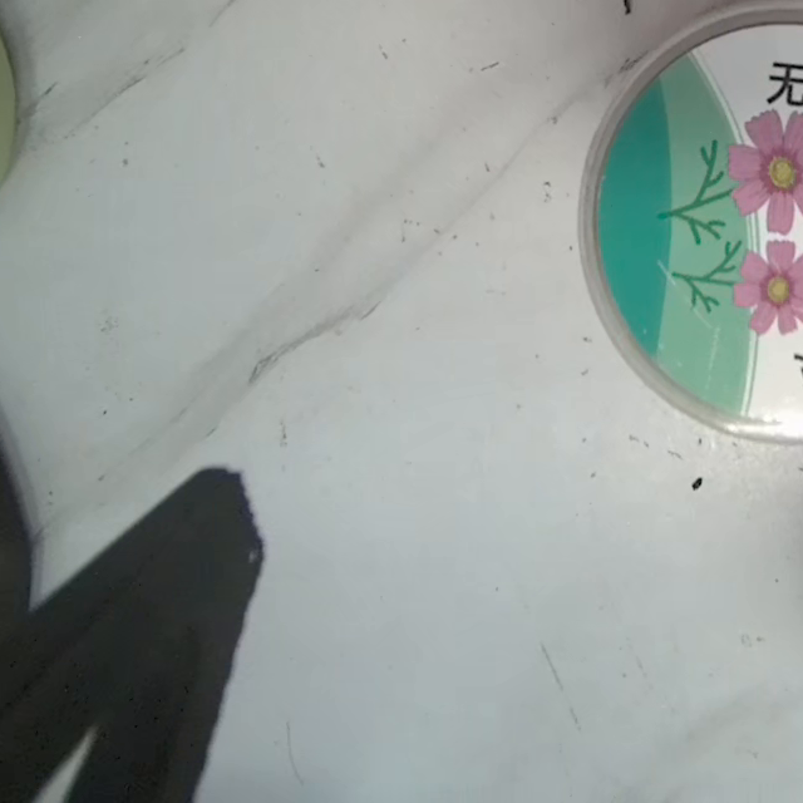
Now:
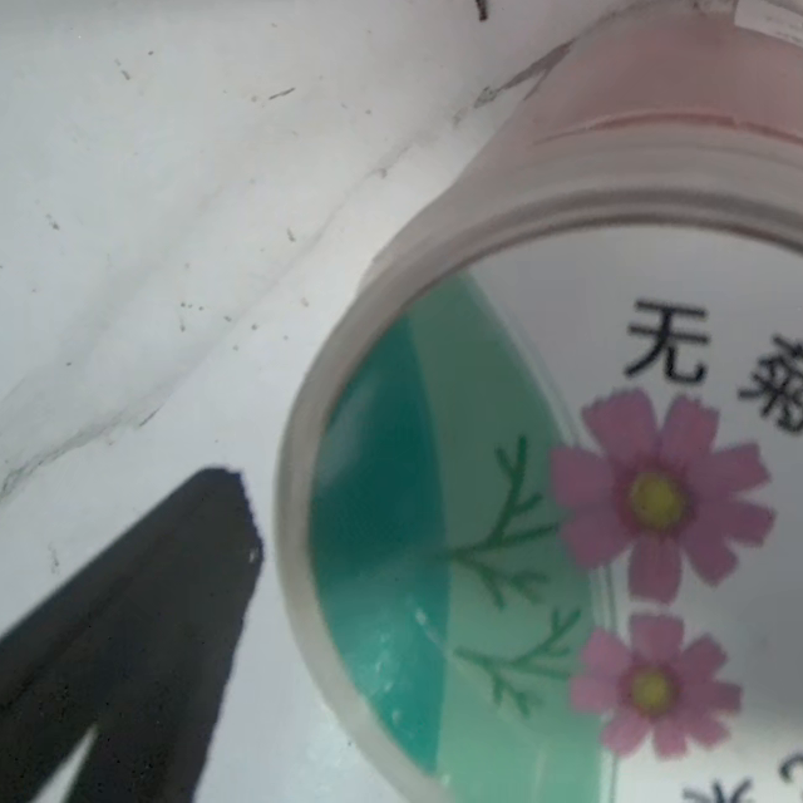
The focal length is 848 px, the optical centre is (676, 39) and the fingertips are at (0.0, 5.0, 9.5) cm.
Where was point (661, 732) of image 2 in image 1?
[782, 316]
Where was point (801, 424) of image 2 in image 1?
out of view
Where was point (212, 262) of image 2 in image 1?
[429, 189]
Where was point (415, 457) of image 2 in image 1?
[658, 157]
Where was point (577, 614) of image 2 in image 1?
[739, 244]
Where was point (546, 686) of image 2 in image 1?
[721, 292]
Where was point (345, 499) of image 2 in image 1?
[618, 185]
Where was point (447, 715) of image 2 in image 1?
[665, 315]
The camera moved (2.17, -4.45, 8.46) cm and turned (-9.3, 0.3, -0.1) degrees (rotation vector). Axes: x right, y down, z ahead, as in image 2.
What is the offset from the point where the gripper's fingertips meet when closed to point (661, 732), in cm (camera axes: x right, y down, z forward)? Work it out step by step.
Same point in image 1: (782, 316)
Lens distortion: small
With the camera's turn undone = (782, 316) rotated by (9.3, -0.3, 0.1) degrees = (773, 170)
Disparity in y = 170 - 732 = -562 px
Pixels from centre = 170 - 39 = 131 px
Depth = (focal length * move down - pixels from centre * move ahead) / disparity = (848 * (-4.45) - 131 * 8.46) / (-562) = (-3773.6 - 1108.26) / (-562) = -4881.86 / (-562) = 8.7 cm
Right of the camera: about -0.1 cm
Down from the camera: about 6.7 cm
Offset = (right, down, depth) - fingertips = (-0.1, 6.7, 8.7) - (0.0, 5.0, 9.5) = (-0.1, 1.7, -0.8) cm
Is that point where the fingertips would close? maybe
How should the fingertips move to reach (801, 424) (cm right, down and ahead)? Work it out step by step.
Same point in image 1: out of view, so can't triangulate
Estimated depth: about 7.9 cm
Right of the camera: about 1.2 cm
Down from the camera: about 3.4 cm
Offset = (right, down, depth) - fingertips = (1.2, 3.4, 7.9) - (0.0, 5.0, 9.5) = (1.2, -1.6, -1.6) cm
Is that point where the fingertips would close? no
